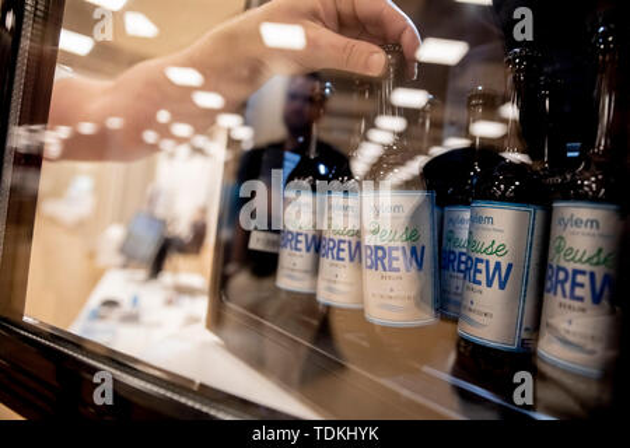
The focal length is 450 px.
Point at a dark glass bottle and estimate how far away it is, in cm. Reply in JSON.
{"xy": [588, 237], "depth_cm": 27.6}
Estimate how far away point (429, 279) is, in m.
0.371
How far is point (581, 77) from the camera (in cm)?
36.9
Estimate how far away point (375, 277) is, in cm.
37.1
